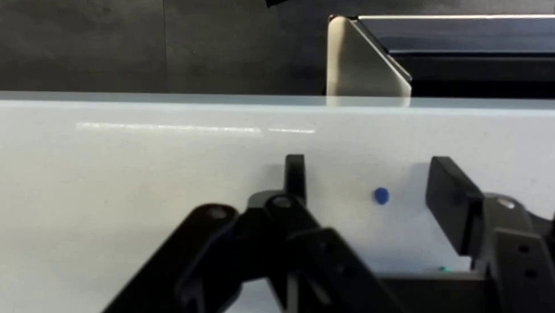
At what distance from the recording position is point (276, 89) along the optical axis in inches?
38.57

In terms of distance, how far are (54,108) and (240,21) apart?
0.83 metres

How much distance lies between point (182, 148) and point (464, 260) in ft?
0.43

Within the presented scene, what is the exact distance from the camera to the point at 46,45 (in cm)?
104.4

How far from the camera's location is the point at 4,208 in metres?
0.20

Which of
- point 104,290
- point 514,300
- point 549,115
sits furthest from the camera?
point 104,290

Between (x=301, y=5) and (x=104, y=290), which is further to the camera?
(x=301, y=5)

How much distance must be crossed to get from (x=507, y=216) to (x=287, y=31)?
891 millimetres

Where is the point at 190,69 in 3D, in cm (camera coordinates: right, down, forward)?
(-20.9, -20.8, 99.7)

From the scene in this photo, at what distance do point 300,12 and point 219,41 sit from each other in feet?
0.66

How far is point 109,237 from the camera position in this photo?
7.74 inches

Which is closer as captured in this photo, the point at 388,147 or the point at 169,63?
the point at 388,147

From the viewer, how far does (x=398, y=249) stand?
7.16 inches

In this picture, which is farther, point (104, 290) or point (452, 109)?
point (104, 290)

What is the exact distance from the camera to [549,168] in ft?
0.55

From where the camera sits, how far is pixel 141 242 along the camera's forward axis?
0.20m

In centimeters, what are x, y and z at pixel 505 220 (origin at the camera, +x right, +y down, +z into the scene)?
(6.2, 1.7, 11.3)

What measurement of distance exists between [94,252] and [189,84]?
84.4cm

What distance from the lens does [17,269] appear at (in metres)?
0.21

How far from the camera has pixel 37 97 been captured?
0.19m

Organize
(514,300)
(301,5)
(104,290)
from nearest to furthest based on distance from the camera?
(514,300) → (104,290) → (301,5)

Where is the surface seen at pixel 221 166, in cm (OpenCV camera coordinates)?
(-2.5, 0.4, 18.3)

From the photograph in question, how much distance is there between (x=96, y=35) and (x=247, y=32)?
14.78 inches
